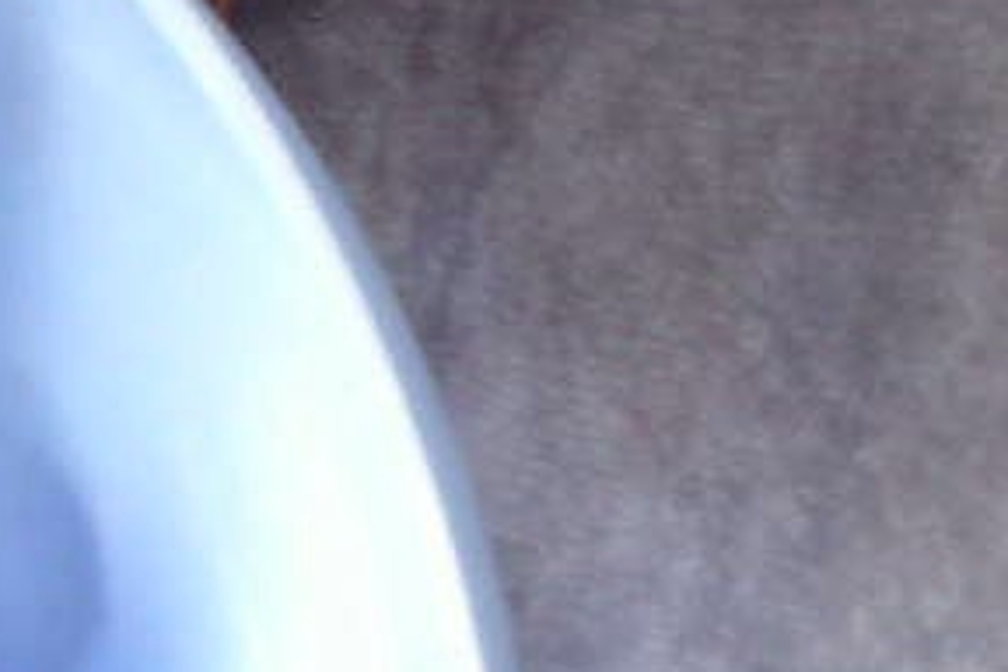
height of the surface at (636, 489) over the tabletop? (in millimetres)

0

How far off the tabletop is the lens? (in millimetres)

210

